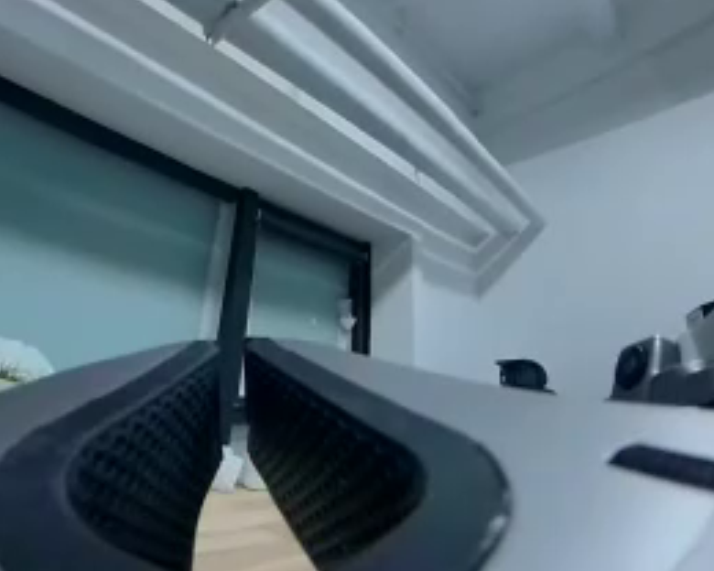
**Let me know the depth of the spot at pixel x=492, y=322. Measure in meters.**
around 3.02 m

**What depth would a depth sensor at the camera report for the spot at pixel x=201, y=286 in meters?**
around 1.59 m

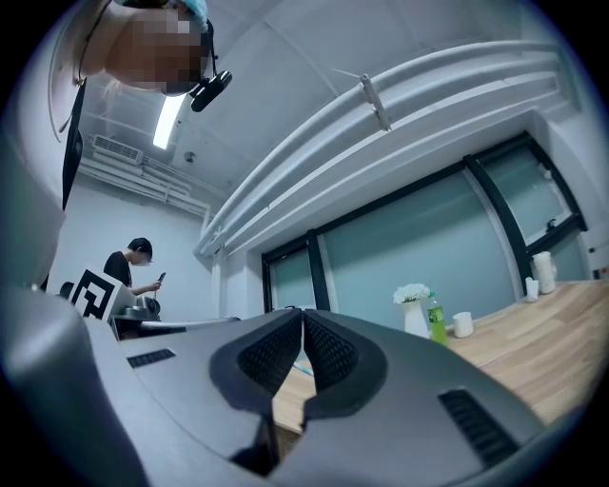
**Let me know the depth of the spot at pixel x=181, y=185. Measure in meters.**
around 1.88 m

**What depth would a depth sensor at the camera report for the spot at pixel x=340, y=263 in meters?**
around 1.36 m

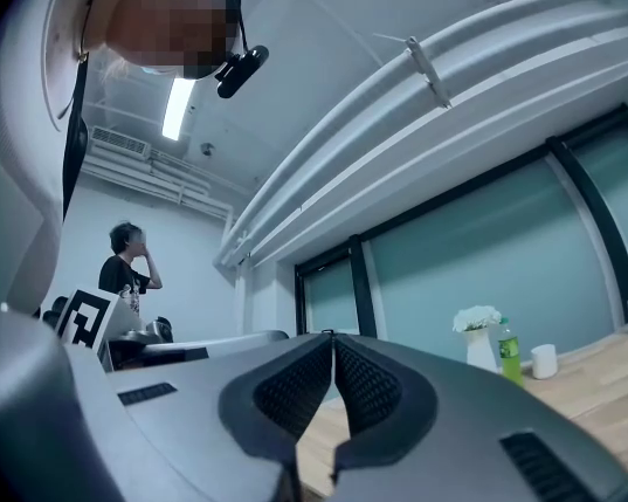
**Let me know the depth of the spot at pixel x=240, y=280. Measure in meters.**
around 2.27 m

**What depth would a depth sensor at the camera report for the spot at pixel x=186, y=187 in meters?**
around 2.10 m

